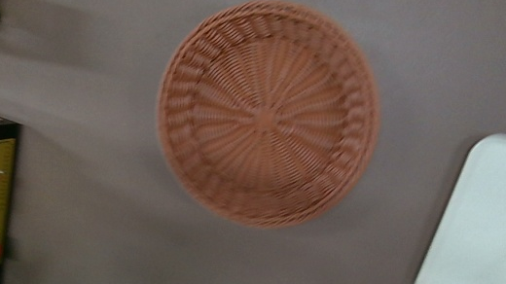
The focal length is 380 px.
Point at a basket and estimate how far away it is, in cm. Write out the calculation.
Pixel: (268, 112)
Edges: (224, 216), (311, 11)
Apparent span = √((311 − 224)² + (216 − 11)²) = 223 px
Real span ≈ 28.9 cm
Depth = focal length × real span ÷ apparent span = 380 × 28.9 ÷ 223 = 49.2 cm
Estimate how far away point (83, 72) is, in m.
0.573
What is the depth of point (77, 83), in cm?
57.8
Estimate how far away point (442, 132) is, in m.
0.518
